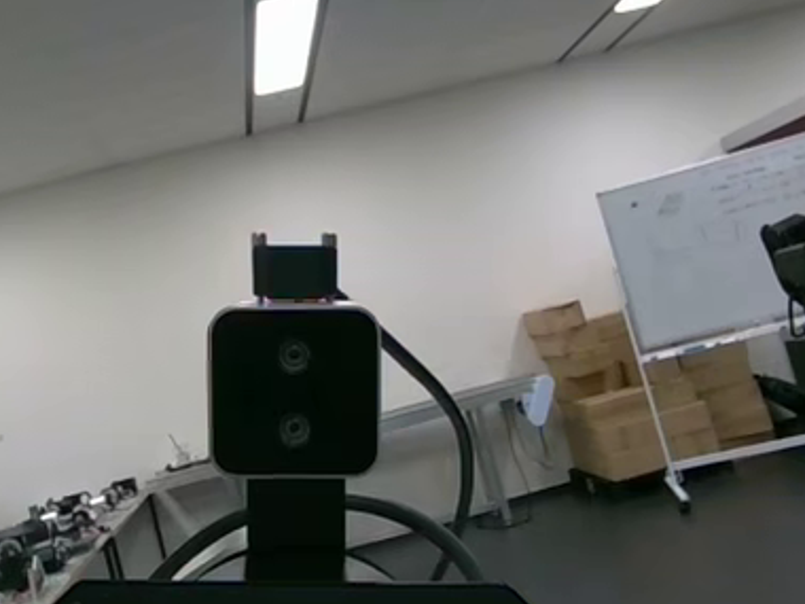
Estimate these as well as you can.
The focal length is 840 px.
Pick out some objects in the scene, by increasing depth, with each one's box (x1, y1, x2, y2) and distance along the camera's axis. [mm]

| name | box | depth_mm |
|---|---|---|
| black metal part | [246, 479, 345, 583] | 211 |
| black metal part | [252, 237, 339, 301] | 213 |
| brown cardboard box | [703, 377, 771, 441] | 4367 |
| brown cardboard box | [652, 377, 699, 413] | 4402 |
| brown cardboard box | [680, 343, 752, 394] | 4420 |
| brown cardboard box | [644, 358, 682, 384] | 4433 |
| brown cardboard box | [587, 312, 631, 345] | 4748 |
| brown cardboard box | [532, 322, 602, 360] | 4794 |
| brown cardboard box | [523, 301, 585, 339] | 4850 |

